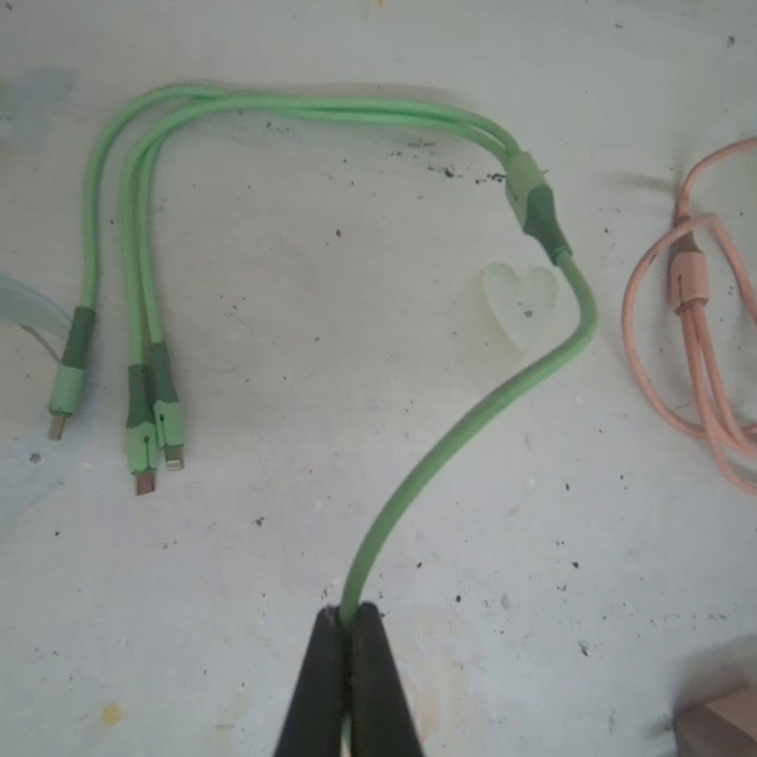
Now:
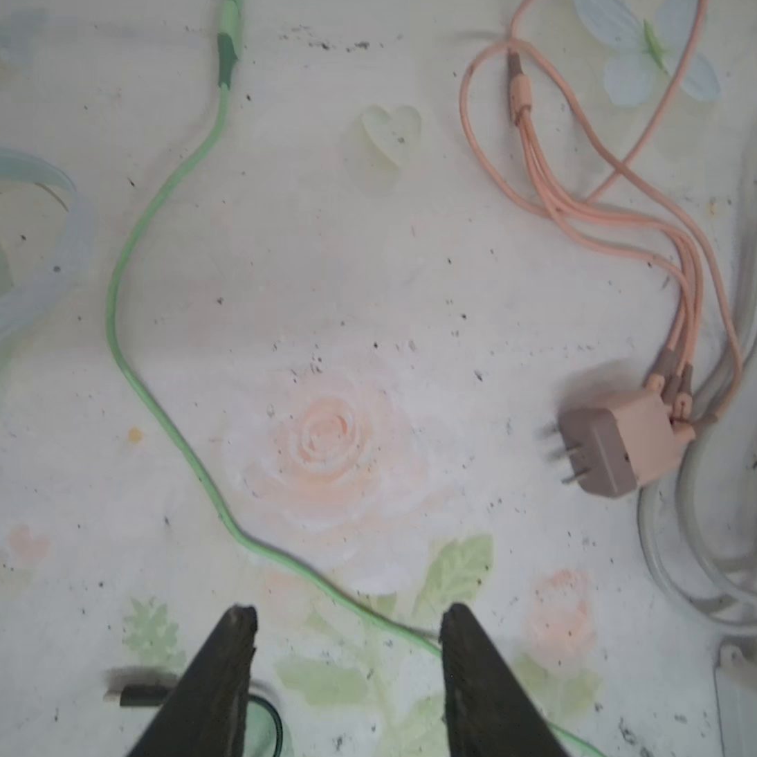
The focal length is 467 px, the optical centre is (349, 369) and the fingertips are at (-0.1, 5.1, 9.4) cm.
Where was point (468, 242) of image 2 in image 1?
[594, 462]
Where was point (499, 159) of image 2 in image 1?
[647, 352]
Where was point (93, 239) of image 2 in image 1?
[94, 417]
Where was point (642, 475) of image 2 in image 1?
out of view
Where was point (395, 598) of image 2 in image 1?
out of view
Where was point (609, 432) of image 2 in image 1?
out of view
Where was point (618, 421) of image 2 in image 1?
out of view
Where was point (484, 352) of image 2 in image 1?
[594, 616]
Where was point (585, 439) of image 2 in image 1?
out of view
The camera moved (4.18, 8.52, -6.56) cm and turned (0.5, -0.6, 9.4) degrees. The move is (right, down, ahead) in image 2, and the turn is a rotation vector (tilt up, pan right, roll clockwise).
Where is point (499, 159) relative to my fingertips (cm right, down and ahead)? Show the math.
In image 1: (647, 352)
Lens distortion: small, but non-square pixels can throw off triangulation
Estimated depth: about 26.5 cm
Right of the camera: about 8.6 cm
Down from the camera: about -11.1 cm
Offset = (right, down, depth) - fingertips = (8.6, -11.1, 26.5) - (-0.1, 5.1, 9.4) = (8.7, -16.2, 17.1) cm
Would closing now pinch that exact spot? no
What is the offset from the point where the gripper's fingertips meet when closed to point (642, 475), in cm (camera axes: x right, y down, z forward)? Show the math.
In image 1: out of view, so can't triangulate
Estimated depth: about 23.3 cm
Right of the camera: about 14.7 cm
Down from the camera: about 5.0 cm
Offset = (right, down, depth) - fingertips = (14.7, 5.0, 23.3) - (-0.1, 5.1, 9.4) = (14.8, -0.1, 13.9) cm
Would closing now pinch that exact spot? no
